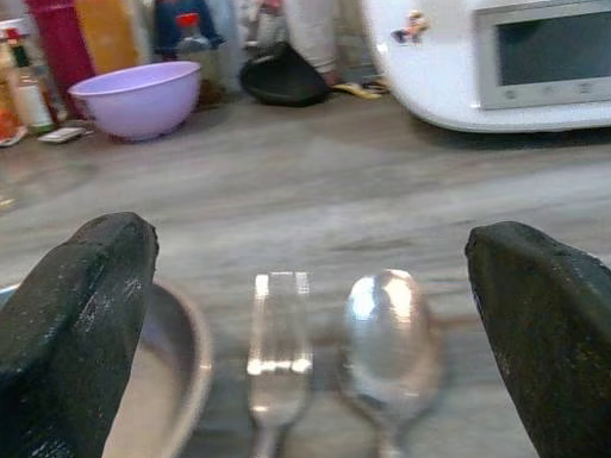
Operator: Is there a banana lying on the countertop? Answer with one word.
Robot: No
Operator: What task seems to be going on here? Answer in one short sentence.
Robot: The gripper seems to be handling or arranging tableware on a counter.
Operator: Estimate depth: the spot at pixel (592, 306). Measure in centimeters. Roughly is fine.
Robot: 7
Operator: Of the shiny metal fork at (275, 363) and the spot at pixel (31, 29), which sits deeper in the scene?
Robot: spot at pixel (31, 29)
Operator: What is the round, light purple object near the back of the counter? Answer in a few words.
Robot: A purple bowl
